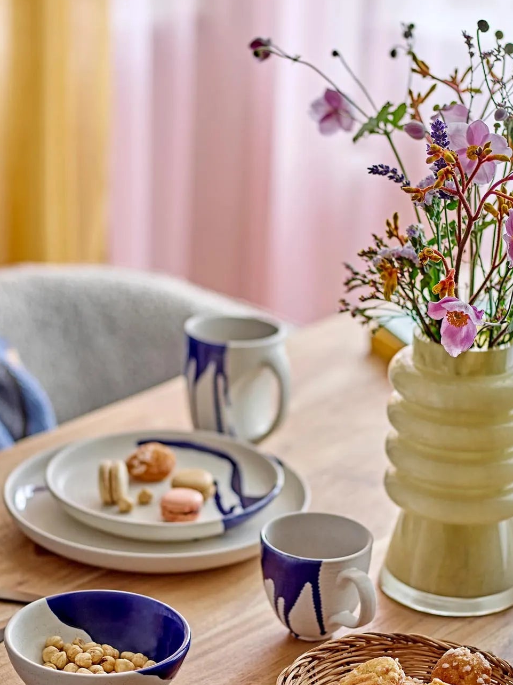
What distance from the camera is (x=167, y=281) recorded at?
220cm

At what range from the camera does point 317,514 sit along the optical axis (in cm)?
97

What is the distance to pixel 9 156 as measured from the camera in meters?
2.68

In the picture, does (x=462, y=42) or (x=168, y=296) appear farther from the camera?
(x=462, y=42)

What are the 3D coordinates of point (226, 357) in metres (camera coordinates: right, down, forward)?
(-0.03, 0.01, 1.22)

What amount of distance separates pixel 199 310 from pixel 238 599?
3.78ft

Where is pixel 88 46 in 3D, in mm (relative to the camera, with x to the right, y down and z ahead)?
(-361, -636, 2735)

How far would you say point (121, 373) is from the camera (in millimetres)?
2141

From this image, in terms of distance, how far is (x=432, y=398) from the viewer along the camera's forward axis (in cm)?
96

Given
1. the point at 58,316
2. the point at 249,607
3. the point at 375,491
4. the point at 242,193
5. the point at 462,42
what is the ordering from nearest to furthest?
1. the point at 249,607
2. the point at 375,491
3. the point at 58,316
4. the point at 462,42
5. the point at 242,193

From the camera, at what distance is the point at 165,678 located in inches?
31.9

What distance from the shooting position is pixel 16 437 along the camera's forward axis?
1758 millimetres

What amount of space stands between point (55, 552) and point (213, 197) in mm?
2076

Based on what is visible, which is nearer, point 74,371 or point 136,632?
point 136,632

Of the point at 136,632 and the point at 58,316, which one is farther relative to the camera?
the point at 58,316

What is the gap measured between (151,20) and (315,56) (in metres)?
0.42

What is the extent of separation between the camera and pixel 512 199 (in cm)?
78

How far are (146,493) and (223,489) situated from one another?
8 centimetres

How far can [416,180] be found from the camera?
2.67 m

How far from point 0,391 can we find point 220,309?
0.50 m

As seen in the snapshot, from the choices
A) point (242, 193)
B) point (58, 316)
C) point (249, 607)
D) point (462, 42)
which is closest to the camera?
point (249, 607)

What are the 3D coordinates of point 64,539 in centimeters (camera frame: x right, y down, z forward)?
(-16, 17, 107)

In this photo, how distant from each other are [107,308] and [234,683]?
131 cm
